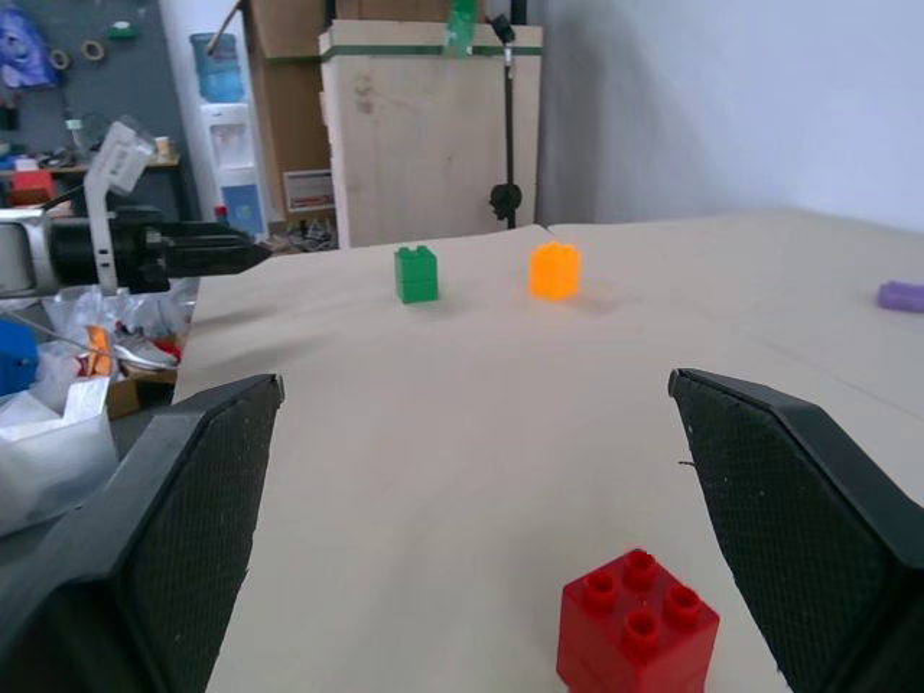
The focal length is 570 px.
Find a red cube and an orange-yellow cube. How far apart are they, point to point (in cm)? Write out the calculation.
Red cube: at (640, 631), depth ~ 15.7 cm
Orange-yellow cube: at (556, 263), depth ~ 48.8 cm
Gap across the image ~ 15.4 cm
Depth gap = 48.8 - 15.7 = 33.1 cm
Straight-line distance = sqrt(gap across the image**2 + depth gap**2) = sqrt(15.4**2 + 33.1**2) = 36.5 cm
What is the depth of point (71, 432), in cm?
121.4
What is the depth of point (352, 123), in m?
1.176
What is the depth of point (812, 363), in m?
0.374
